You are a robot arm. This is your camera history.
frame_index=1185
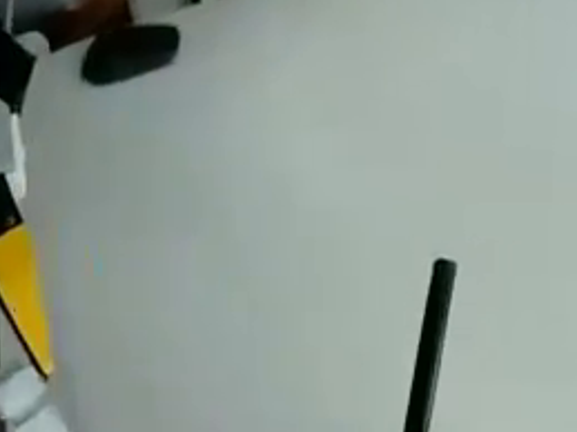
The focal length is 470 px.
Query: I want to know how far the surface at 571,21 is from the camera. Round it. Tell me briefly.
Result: 0.44 m.
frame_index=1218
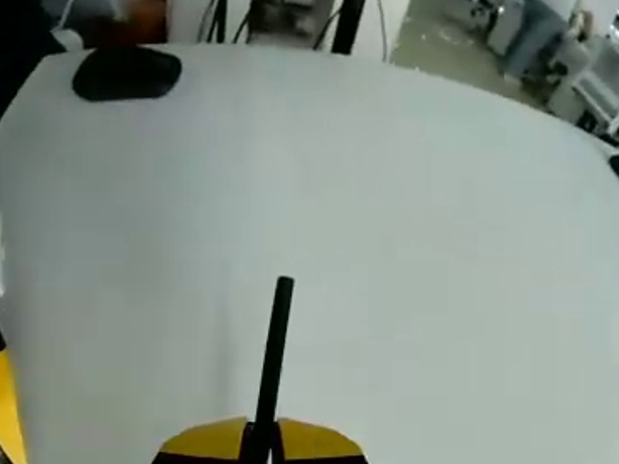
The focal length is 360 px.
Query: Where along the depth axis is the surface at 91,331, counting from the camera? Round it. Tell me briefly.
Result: Around 0.15 m.
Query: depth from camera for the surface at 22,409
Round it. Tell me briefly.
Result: Looks like 0.12 m.
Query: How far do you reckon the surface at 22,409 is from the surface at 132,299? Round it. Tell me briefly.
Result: I'd say 0.09 m.
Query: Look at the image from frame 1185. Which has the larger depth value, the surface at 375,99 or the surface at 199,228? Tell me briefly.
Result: the surface at 375,99
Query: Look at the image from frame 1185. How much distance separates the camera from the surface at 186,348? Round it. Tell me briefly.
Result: 0.25 m or so.
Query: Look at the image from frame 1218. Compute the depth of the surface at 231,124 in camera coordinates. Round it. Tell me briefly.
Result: 0.27 m or so.
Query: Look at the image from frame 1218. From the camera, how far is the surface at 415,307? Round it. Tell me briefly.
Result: That's 0.21 m.
